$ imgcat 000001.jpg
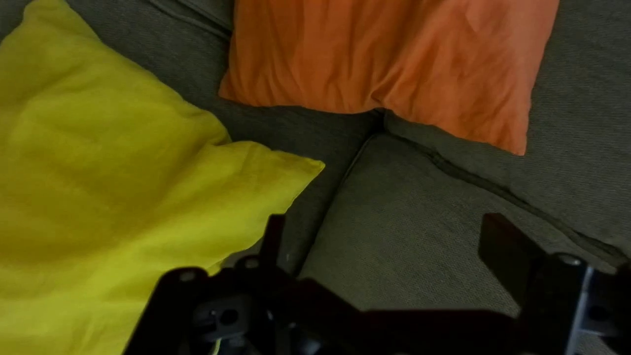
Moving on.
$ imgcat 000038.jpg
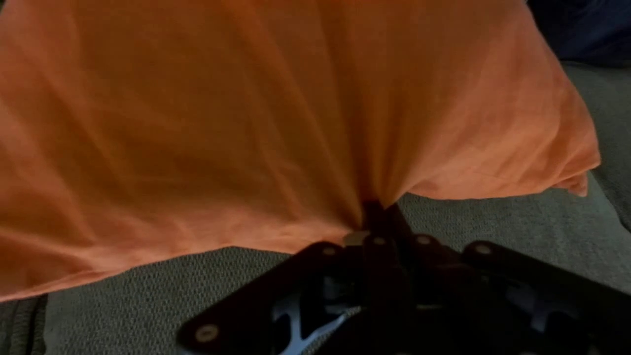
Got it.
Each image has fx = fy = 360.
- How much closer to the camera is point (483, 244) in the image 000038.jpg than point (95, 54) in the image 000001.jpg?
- 25.9 centimetres
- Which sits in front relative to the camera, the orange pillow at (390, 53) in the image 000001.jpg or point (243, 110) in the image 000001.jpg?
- the orange pillow at (390, 53) in the image 000001.jpg
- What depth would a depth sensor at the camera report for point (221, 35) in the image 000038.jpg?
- 15.7 centimetres
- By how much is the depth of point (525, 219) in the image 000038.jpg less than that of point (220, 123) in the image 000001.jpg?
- 15.1 centimetres
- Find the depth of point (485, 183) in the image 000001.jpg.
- 51.4 centimetres
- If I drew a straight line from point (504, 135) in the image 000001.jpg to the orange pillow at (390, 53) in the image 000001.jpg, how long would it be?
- 16.0 centimetres
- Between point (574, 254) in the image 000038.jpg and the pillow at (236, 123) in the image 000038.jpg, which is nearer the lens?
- the pillow at (236, 123) in the image 000038.jpg
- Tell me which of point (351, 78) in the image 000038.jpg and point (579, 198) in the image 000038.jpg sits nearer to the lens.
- point (351, 78) in the image 000038.jpg
